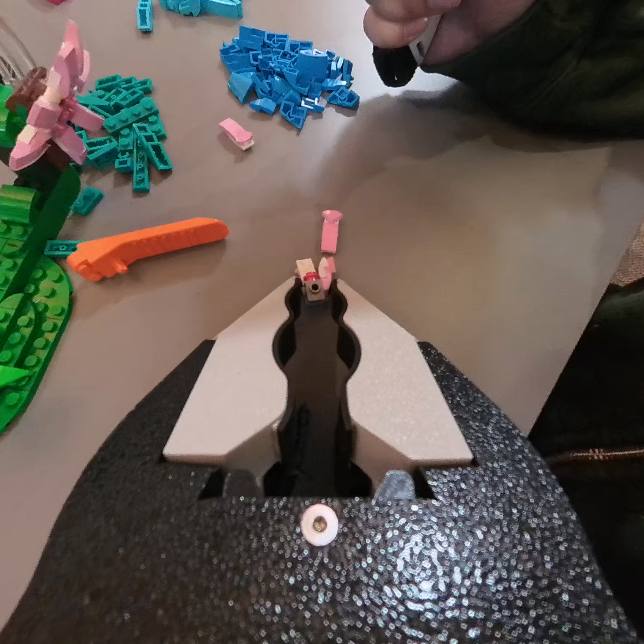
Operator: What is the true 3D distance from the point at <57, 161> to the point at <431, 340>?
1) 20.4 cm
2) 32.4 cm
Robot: 1
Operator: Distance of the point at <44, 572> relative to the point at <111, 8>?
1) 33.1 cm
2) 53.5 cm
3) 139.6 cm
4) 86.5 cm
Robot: 1
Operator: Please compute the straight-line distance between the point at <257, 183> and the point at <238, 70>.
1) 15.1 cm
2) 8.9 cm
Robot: 2
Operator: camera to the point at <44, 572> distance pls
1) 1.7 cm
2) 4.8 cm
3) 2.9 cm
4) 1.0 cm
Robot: 2
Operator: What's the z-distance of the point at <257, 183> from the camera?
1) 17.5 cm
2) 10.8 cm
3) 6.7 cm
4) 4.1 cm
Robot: 1
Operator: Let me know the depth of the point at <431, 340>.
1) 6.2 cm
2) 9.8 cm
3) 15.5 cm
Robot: 3
